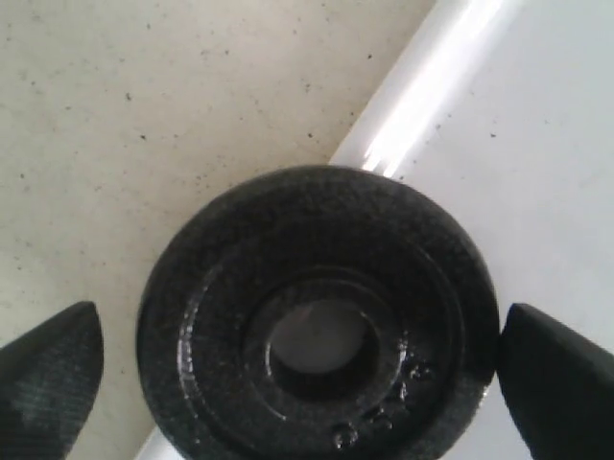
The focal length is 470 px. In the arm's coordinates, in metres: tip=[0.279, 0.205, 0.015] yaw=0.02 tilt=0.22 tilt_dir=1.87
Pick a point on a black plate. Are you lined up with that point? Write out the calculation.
Black plate: at (317, 327)
Spot straight below the gripper: (304, 323)
Gap right in the image ≈ 0.003 m
Gap up in the image ≈ -0.002 m
Image right, in the arm's axes = (cos(yaw), sin(yaw)) = (cos(0.02), sin(0.02)) = (1.000, 0.020)
Image up, in the arm's axes = (-sin(yaw), cos(yaw)) = (-0.020, 1.000)
Move = gap right × image right + gap up × image up = 0.003 × (1.000, 0.020) + (-0.002) × (-0.020, 1.000) = (0.003, -0.002) m
Target = tip + move = (0.279, 0.205) + (0.003, -0.002) = (0.282, 0.203) m
Distance to move = √(0.003² + (-0.002)²) = 0.004 m
Lined up (within 0.02 m)? 0.004 < 0.02, so yes
